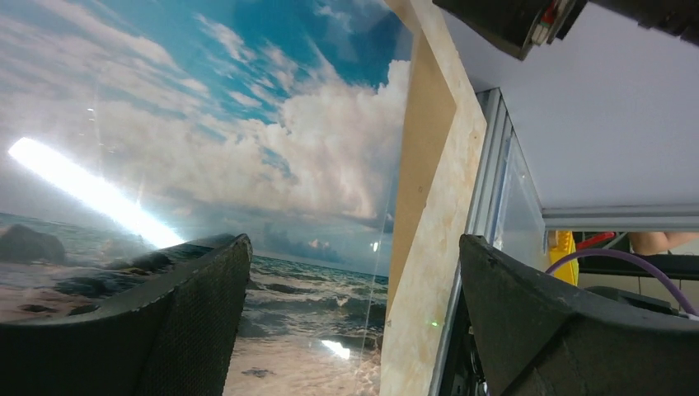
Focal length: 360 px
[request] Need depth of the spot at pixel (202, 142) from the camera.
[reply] 14.1 centimeters.
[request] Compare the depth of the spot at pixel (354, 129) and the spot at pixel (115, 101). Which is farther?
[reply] My answer is the spot at pixel (354, 129).
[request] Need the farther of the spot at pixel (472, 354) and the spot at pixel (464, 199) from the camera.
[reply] I'd go with the spot at pixel (464, 199).
